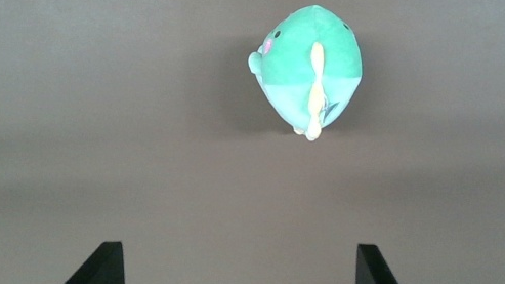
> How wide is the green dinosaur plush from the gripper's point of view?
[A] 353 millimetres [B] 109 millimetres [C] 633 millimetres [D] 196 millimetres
B
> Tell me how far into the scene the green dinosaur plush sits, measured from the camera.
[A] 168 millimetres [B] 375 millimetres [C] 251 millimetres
B
